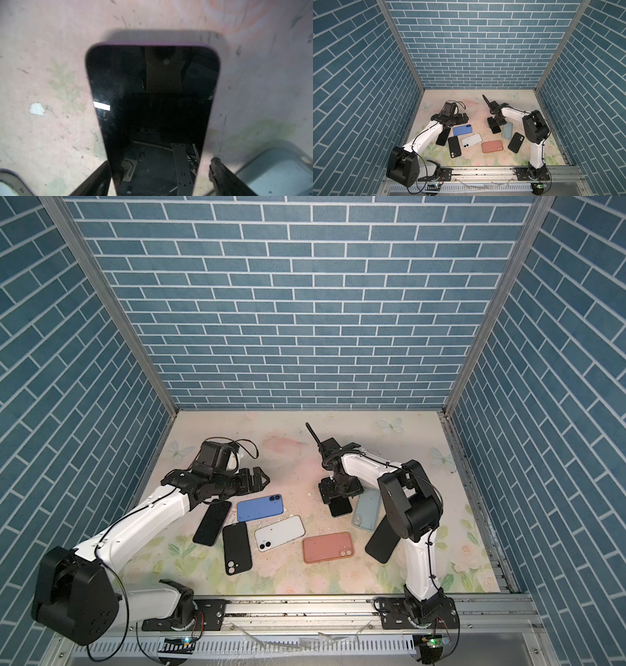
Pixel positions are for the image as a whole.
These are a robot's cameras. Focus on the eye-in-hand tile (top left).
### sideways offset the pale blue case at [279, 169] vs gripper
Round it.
right by 0.10 metres

